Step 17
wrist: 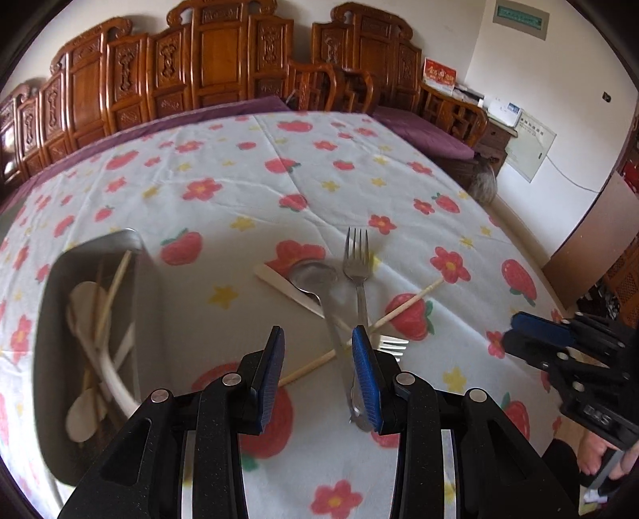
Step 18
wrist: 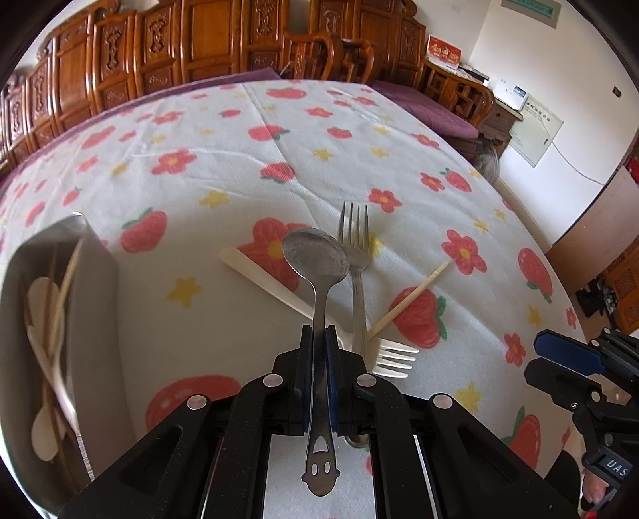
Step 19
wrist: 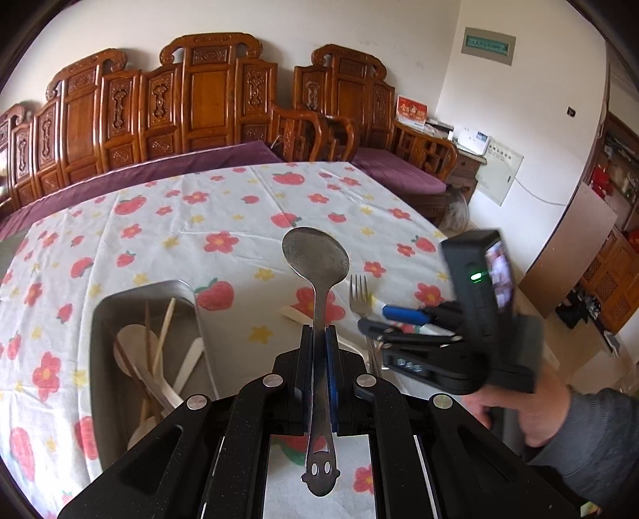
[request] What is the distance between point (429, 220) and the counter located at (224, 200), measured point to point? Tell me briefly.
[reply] Close to 44.2 in.
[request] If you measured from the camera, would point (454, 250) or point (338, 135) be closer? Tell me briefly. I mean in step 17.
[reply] That would be point (454, 250).
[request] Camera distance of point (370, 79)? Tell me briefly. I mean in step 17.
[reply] It's about 23.2 in away.
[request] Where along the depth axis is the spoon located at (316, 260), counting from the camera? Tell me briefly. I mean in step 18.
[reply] Its depth is about 6.1 in.
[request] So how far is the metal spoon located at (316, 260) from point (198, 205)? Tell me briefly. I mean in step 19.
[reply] Straight line: 14.9 in.
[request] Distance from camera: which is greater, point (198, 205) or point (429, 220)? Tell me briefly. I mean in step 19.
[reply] Point (429, 220) is farther.
